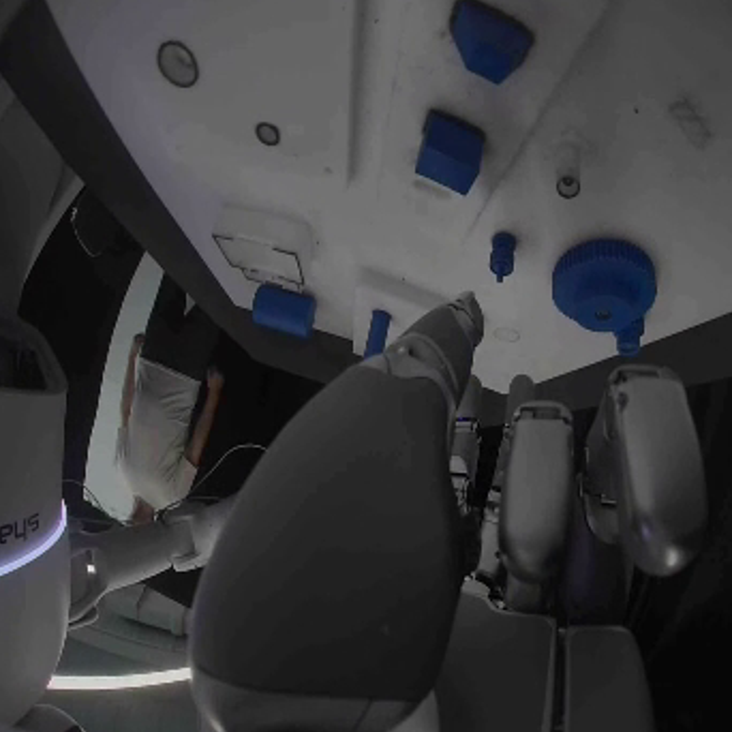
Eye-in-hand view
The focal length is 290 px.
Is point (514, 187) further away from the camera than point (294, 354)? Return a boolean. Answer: False
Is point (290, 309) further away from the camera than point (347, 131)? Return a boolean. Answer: True
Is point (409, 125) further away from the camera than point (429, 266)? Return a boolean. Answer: False
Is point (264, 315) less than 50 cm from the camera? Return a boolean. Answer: True
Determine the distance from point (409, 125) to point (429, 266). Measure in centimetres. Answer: Just about 9.6 cm.
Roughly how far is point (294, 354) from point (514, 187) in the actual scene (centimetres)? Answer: Around 47.8 cm, point to point.
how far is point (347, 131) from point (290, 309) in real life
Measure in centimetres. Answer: It comes to 17.9 cm.
